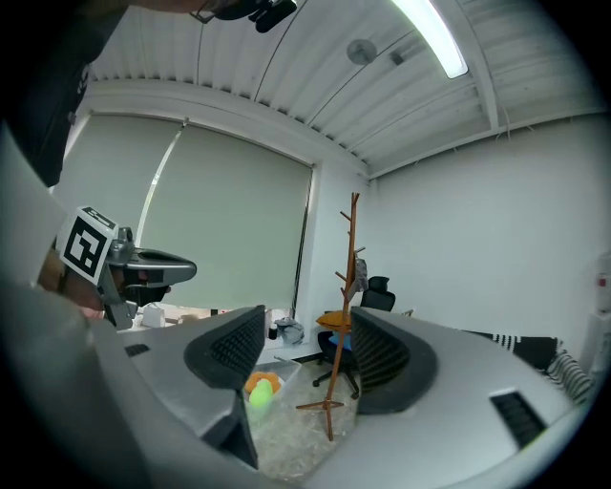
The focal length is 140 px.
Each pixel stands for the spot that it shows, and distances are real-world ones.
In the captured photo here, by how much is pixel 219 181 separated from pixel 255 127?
822mm

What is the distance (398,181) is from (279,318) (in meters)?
2.57

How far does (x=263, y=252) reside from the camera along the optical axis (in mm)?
1627

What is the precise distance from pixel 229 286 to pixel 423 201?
8.406 feet

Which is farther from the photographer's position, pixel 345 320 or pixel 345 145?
pixel 345 145

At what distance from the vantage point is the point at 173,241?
114.4 cm

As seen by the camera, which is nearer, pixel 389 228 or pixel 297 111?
pixel 297 111

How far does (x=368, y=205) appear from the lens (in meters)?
2.27

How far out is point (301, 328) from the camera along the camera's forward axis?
1.48 m

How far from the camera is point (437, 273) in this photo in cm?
129.4

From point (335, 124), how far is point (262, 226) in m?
1.62

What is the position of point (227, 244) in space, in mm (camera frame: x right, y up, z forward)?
(-844, -40, 1429)

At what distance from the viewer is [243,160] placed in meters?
1.53

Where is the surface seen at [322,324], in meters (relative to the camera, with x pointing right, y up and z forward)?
(0.161, -0.862, 1.371)

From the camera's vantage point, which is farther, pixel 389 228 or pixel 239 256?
pixel 389 228

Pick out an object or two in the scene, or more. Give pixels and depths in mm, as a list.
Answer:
- bin (277,369): 1211 mm
- stand (348,280): 856 mm

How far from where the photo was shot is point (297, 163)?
6.241 ft

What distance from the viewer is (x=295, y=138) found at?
1625 millimetres
